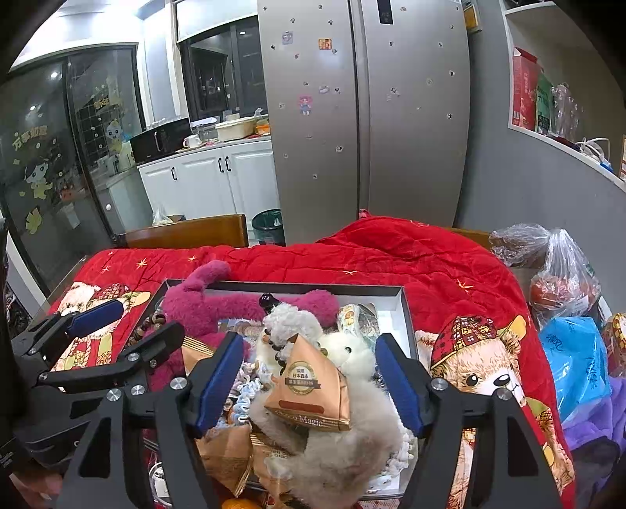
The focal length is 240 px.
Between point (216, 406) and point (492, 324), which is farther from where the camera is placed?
point (492, 324)

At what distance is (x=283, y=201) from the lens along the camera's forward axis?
114.9 centimetres

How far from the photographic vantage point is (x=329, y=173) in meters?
1.02

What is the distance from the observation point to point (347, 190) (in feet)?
3.47

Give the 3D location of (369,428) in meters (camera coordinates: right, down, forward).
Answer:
(0.031, 0.081, 0.101)

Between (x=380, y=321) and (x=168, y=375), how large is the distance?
218mm

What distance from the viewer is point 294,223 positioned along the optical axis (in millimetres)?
1227

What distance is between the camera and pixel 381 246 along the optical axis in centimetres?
35.0

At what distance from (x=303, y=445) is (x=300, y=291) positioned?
0.17 metres

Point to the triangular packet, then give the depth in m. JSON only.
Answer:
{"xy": [309, 392], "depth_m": 0.117}

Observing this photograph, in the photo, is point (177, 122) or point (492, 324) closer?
point (492, 324)

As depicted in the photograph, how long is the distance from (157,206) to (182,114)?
836 millimetres

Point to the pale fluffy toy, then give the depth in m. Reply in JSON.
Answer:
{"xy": [337, 443], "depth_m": 0.100}

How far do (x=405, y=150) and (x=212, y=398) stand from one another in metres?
1.08

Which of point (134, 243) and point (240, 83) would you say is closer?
point (134, 243)

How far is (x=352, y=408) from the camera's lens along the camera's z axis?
0.358 feet

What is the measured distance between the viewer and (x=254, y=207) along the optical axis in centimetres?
165.5

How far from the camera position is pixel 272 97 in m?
0.82

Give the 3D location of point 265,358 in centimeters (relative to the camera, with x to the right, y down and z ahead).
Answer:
(-3.7, 7.4, 19.3)
